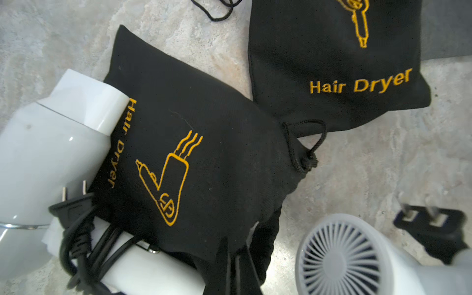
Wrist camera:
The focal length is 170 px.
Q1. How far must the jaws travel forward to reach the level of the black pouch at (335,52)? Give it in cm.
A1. 11 cm

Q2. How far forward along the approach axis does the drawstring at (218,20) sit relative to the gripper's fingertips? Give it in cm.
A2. 20 cm

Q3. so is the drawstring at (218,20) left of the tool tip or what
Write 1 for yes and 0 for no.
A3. 1

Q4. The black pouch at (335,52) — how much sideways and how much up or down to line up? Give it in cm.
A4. Right: 9 cm, then up: 9 cm

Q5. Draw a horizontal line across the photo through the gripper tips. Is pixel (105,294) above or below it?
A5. Below

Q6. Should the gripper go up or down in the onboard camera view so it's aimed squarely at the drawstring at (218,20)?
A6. Up

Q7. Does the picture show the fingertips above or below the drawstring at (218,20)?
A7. Below

